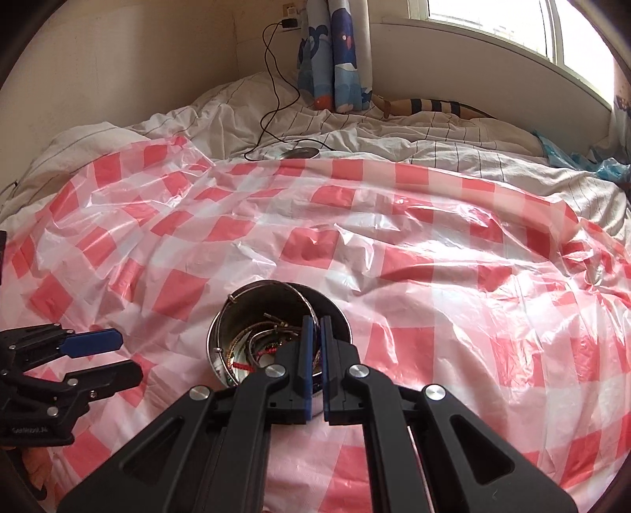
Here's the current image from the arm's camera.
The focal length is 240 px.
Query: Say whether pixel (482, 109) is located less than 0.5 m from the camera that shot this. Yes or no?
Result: No.
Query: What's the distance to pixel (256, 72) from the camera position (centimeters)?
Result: About 78.0 cm.
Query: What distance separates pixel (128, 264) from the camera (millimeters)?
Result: About 265 mm.
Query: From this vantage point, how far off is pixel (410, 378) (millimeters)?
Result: About 159 mm.
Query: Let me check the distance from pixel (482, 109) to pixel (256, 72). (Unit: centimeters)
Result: About 92.4 cm.
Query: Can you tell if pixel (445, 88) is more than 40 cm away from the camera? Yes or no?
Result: Yes.
